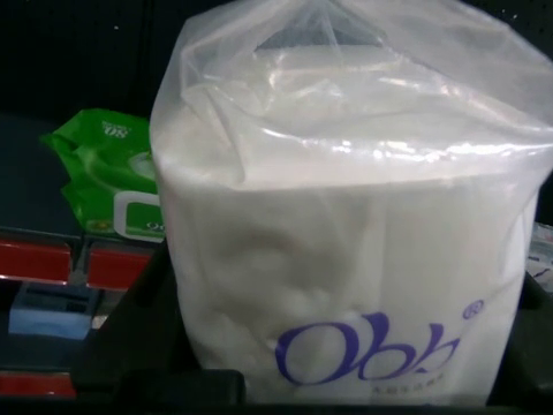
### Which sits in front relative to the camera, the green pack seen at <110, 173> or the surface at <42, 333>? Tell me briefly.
The green pack seen at <110, 173> is closer.

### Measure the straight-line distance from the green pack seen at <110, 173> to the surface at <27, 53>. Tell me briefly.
About 309 millimetres, straight-line.

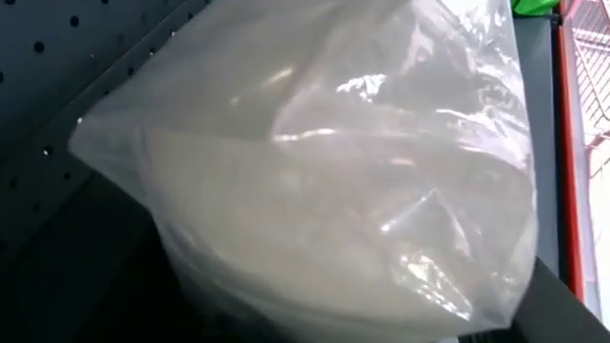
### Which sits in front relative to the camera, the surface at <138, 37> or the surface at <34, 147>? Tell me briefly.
The surface at <34, 147> is closer.

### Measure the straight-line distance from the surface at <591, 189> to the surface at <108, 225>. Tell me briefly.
About 303 millimetres, straight-line.

